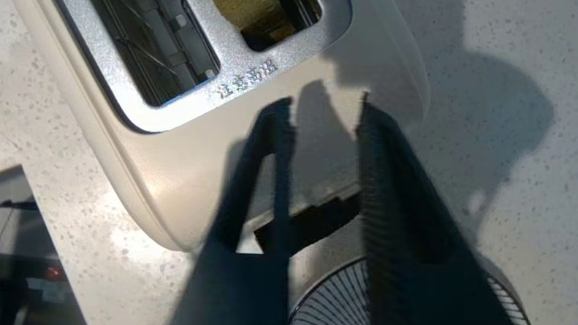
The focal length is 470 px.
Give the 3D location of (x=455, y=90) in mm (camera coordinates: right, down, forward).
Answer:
(121, -52, 343)

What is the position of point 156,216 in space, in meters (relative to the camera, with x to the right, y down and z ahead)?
(-0.047, 0.019, 0.168)

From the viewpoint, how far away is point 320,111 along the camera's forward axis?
17.2 centimetres

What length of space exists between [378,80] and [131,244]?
23.1 centimetres

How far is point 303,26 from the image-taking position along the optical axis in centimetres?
17.5

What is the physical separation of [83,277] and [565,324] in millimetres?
352

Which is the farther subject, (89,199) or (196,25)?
(89,199)

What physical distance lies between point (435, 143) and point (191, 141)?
0.226 meters

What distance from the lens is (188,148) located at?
167mm

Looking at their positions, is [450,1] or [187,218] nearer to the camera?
[187,218]

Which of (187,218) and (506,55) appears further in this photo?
(506,55)

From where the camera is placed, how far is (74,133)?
0.325m

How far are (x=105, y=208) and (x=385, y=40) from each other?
0.786 feet

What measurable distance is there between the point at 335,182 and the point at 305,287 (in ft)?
0.589

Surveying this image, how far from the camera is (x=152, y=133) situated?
0.168 metres

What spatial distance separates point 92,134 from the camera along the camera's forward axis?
16.7 centimetres

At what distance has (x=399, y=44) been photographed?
172 millimetres

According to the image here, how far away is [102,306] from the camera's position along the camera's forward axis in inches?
13.11

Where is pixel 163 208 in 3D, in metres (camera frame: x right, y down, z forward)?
(-0.045, 0.016, 0.167)

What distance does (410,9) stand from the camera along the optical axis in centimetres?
33.9

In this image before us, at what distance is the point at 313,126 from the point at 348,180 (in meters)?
0.028
